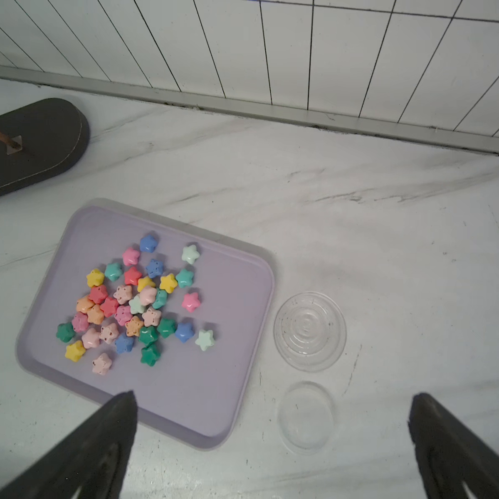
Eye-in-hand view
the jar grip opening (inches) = 3.6
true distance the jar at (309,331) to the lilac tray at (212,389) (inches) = 5.4
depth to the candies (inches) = 14.2
